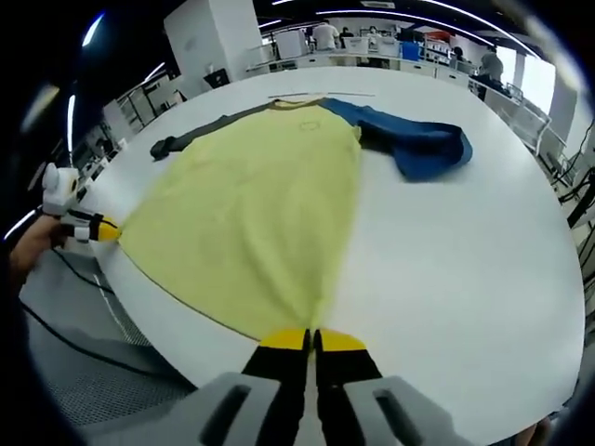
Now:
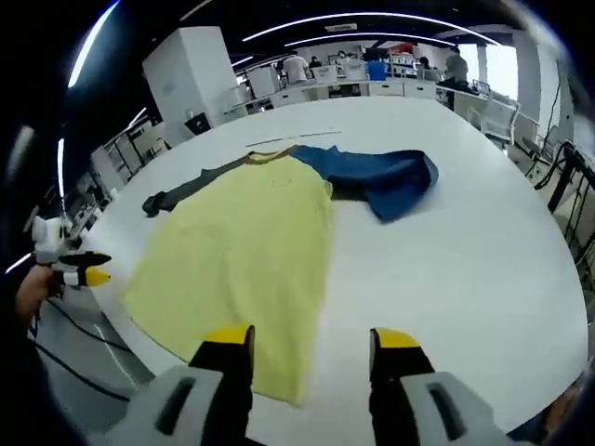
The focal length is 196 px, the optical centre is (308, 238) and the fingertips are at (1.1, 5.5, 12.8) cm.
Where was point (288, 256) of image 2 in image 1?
[310, 198]
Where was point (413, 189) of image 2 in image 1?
[443, 159]
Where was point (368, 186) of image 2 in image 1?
[397, 143]
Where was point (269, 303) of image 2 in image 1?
[288, 244]
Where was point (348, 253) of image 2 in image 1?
[373, 204]
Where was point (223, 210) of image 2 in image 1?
[240, 150]
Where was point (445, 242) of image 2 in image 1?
[472, 218]
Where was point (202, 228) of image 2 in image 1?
[217, 164]
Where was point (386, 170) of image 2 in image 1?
[419, 134]
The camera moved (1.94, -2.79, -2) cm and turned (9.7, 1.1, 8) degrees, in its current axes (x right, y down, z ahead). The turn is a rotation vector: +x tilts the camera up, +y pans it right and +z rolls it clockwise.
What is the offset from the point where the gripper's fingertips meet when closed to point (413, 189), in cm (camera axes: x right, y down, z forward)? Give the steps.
In image 1: (443, 159)
Lens distortion: too large to triangulate
Estimated depth ~ 23.3 cm
Right of the camera ~ 14.2 cm
Down from the camera ~ -6.6 cm
From the fingertips = (right, down, depth) - fingertips = (14.2, -6.6, 23.3) - (1.1, 5.5, 12.8) = (13.1, -12.1, 10.5) cm
Is that point where the fingertips would close? no
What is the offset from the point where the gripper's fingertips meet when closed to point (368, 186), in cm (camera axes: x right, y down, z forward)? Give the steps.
In image 1: (397, 143)
Lens distortion: too large to triangulate
Estimated depth ~ 24.8 cm
Right of the camera ~ 8.1 cm
Down from the camera ~ -7.0 cm
From the fingertips = (right, down, depth) - fingertips = (8.1, -7.0, 24.8) - (1.1, 5.5, 12.8) = (7.0, -12.5, 12.0) cm
Is that point where the fingertips would close? no
